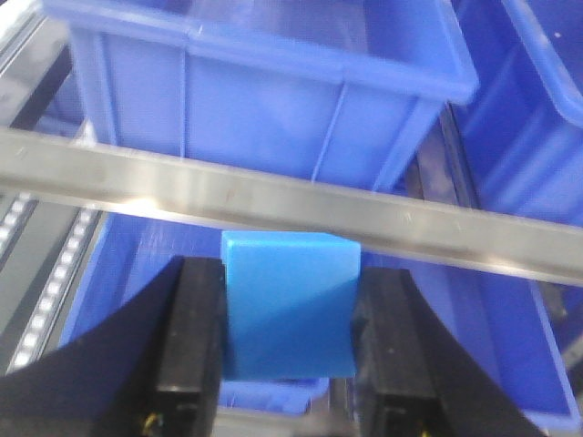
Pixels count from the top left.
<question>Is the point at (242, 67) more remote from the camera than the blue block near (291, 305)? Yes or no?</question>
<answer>Yes.</answer>
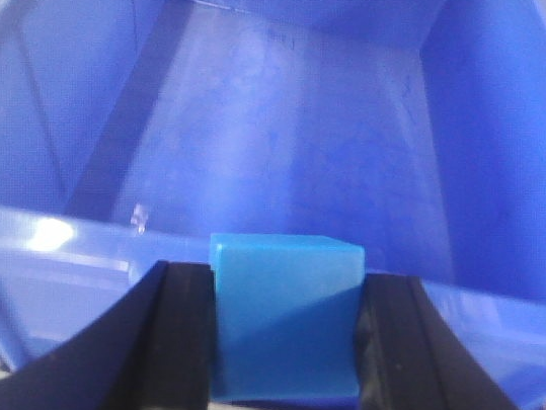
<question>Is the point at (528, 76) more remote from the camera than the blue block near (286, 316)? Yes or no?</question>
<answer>Yes.</answer>
